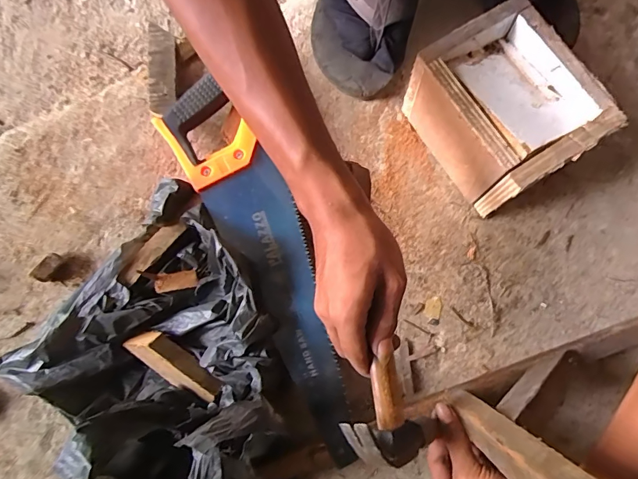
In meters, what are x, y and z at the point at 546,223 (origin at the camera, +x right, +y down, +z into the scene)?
(0.254, -0.017, 0.456)

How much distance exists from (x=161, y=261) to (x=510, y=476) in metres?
0.362

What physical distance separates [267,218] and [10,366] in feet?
0.933

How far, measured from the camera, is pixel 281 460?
38.6cm

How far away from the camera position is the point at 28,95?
55.3 cm

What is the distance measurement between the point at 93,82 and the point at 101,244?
0.233 m

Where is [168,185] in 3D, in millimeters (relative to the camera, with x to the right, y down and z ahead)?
(-155, -55, 430)

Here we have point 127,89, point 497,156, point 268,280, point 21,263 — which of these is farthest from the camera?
point 127,89

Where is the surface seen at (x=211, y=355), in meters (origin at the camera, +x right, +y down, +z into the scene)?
(-0.100, 0.108, 0.384)

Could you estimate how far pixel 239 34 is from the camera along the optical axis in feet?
0.946

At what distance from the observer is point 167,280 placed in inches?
16.83

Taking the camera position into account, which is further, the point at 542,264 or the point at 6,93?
the point at 6,93

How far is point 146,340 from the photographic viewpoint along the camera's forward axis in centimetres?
40.7

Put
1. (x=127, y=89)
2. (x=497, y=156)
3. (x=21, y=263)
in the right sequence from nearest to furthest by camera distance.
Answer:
(x=497, y=156) → (x=21, y=263) → (x=127, y=89)

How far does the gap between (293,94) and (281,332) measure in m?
0.219

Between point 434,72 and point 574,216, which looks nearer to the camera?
point 434,72

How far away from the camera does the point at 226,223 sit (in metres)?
0.428

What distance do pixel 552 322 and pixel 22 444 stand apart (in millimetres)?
568

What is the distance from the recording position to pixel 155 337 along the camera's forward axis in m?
0.411

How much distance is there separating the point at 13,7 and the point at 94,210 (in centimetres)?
34.9

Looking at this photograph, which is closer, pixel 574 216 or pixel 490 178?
pixel 490 178

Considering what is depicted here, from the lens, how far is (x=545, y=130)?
0.374m

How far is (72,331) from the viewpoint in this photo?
404mm
